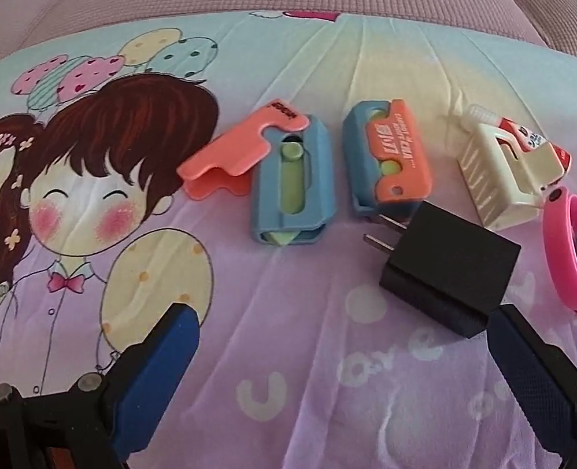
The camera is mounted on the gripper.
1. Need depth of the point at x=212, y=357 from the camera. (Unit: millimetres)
145 mm
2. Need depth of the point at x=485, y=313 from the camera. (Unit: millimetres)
120 mm
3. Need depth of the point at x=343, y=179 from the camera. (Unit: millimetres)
182 mm
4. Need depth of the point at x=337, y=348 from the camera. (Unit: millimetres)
143 mm
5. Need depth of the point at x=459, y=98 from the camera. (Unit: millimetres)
207 mm
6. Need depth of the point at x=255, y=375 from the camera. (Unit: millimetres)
140 mm
